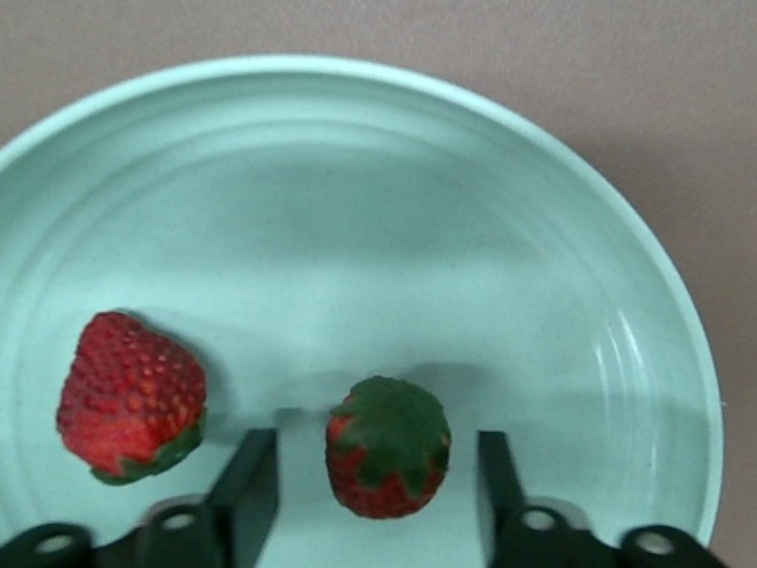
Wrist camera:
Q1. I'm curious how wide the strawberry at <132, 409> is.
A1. 3.2 cm

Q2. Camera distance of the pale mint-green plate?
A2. 15.6 cm

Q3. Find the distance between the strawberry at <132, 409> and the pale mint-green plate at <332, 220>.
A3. 6.1 cm

